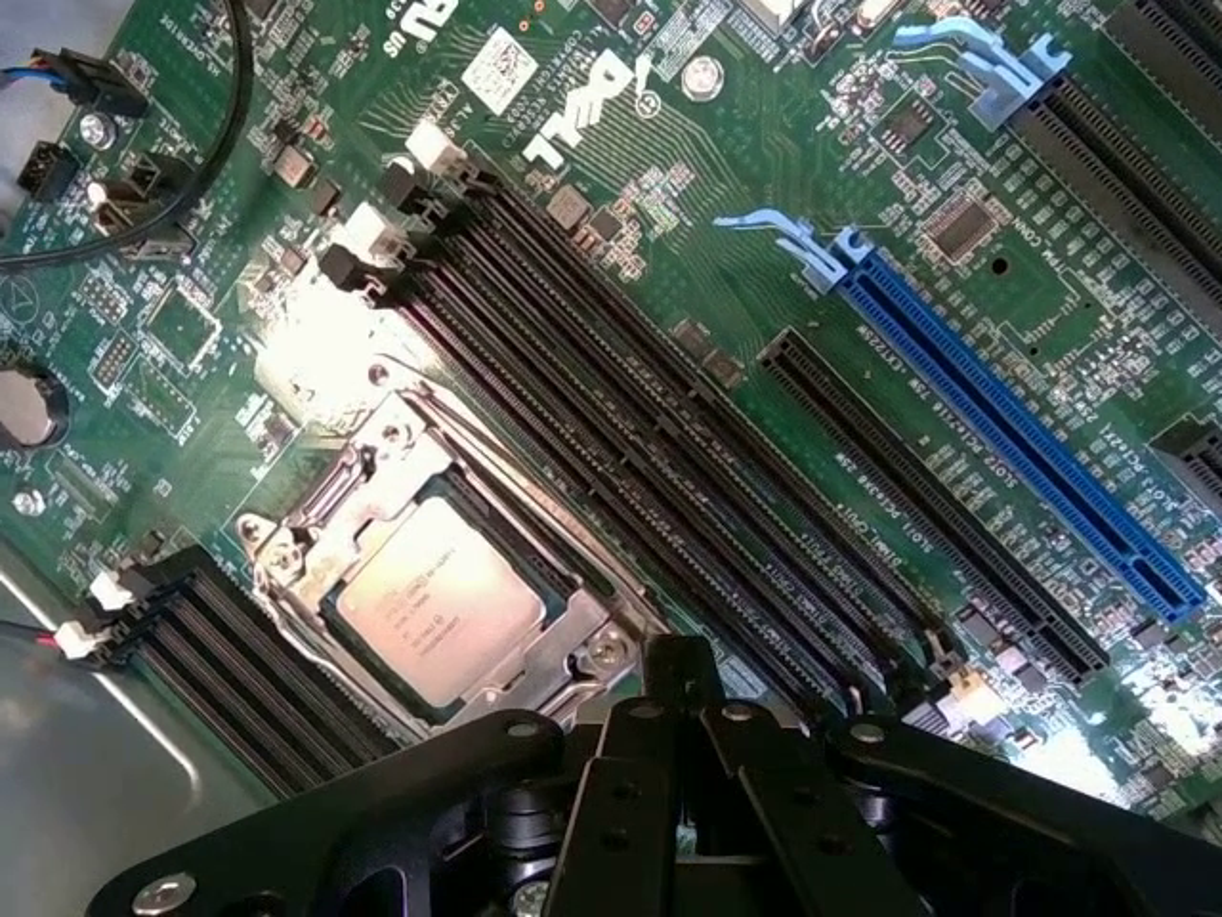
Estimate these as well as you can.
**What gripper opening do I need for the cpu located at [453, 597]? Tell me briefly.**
I'd say 0.038m.

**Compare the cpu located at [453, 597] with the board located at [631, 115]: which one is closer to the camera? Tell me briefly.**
the board

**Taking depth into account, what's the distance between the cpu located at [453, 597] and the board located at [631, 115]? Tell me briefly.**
Straight line: 0.111m.

